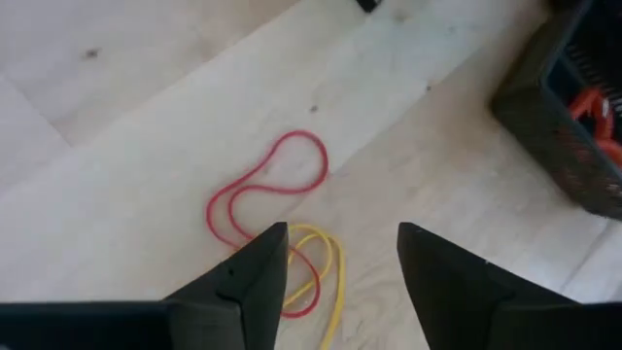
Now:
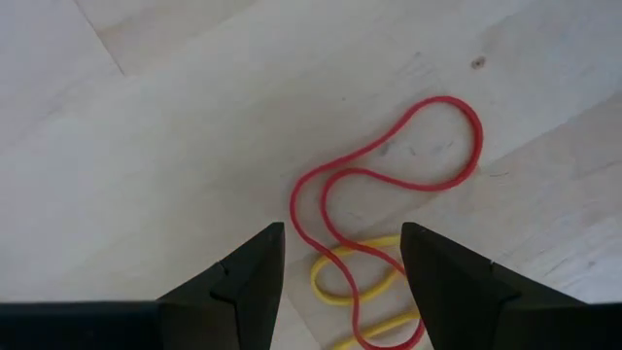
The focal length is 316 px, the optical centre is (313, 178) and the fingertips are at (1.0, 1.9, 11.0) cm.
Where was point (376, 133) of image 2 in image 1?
[258, 160]
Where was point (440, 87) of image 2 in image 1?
[292, 126]
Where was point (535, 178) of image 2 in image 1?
[368, 173]
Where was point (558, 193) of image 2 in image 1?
[384, 181]
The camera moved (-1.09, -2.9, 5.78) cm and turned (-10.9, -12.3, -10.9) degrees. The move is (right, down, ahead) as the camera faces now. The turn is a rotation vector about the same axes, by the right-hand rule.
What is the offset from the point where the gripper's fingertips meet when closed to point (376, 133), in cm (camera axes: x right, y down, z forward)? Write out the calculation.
Match in image 1: (258, 160)
Lens distortion: small
Without the rotation = (258, 160) rotated by (10.9, 12.3, 10.9) degrees = (336, 95)
Parallax in x = 336 - 376 = -40 px
Pixels from centre = 336 - 313 = 23 px
Depth = (focal length × move right - pixels from centre × move ahead) / parallax = (316 × (-1.09) - 23 × 5.78) / (-40) = (-344.44 - 132.94) / (-40) = -477.38 / (-40) = 11.9 cm
Right of the camera = (x - centre x) × depth / focal length = (376 - 313) × 11.9 / 316 = 2.4 cm
Down from the camera = (y - centre y) × depth / focal length = (133 - 178) × 11.9 / 316 = -1.7 cm
From the fingertips = (right, down, depth) - fingertips = (2.4, -1.7, 11.9) - (1.0, 1.9, 11.0) = (1.4, -3.6, 0.9) cm
Between the fingers? no
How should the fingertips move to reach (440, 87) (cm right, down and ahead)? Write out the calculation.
Match in image 1: (292, 126)
Lens distortion: small
Without the rotation = (292, 126) rotated by (10.9, 12.3, 10.9) degrees = (378, 64)
Parallax in x = 378 - 440 = -62 px
Pixels from centre = 378 - 313 = 65 px
Depth = (focal length × move right - pixels from centre × move ahead) / parallax = (316 × (-1.09) - 65 × 5.78) / (-62) = (-344.44 - 375.7) / (-62) = -720.14 / (-62) = 11.6 cm
Right of the camera = (x - centre x) × depth / focal length = (440 - 313) × 11.6 / 316 = 4.7 cm
Down from the camera = (y - centre y) × depth / focal length = (87 - 178) × 11.6 / 316 = -3.3 cm
From the fingertips = (right, down, depth) - fingertips = (4.7, -3.3, 11.6) - (1.0, 1.9, 11.0) = (3.7, -5.2, 0.6) cm
Between the fingers? no
